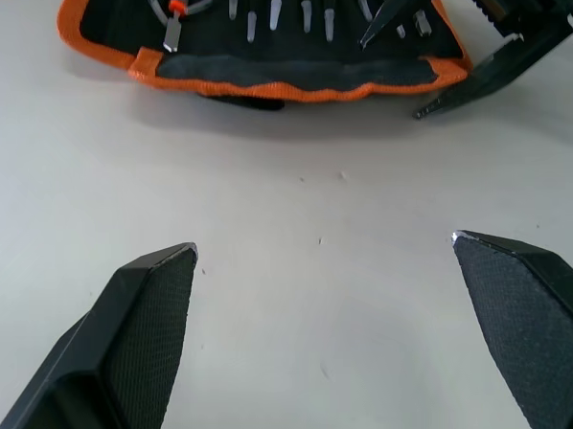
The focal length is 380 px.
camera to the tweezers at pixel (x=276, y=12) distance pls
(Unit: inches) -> Roughly 8.4 inches
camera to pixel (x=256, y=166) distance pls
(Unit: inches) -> Roughly 6.5 inches
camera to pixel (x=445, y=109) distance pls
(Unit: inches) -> Roughly 7.4 inches
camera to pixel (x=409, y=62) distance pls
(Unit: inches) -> Roughly 7.2 inches
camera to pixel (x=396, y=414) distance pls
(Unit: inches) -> Roughly 4.6 inches
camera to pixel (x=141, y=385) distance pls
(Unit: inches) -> Roughly 2.6 inches
